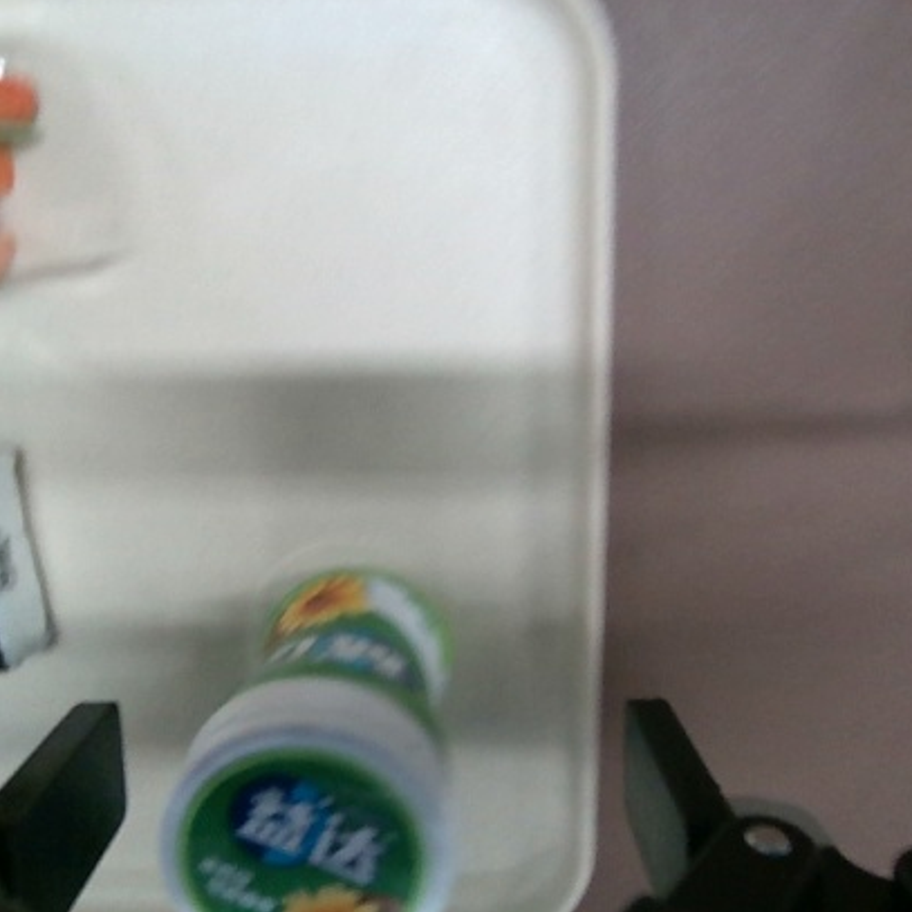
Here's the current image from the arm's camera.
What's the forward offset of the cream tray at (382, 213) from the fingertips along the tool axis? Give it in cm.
Approximately 7.2 centimetres.
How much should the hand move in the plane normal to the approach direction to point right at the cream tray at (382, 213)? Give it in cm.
0.4 centimetres left / 9.4 centimetres up.
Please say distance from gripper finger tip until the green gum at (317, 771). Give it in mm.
Approximately 16 millimetres.
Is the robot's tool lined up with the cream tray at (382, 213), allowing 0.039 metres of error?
No.
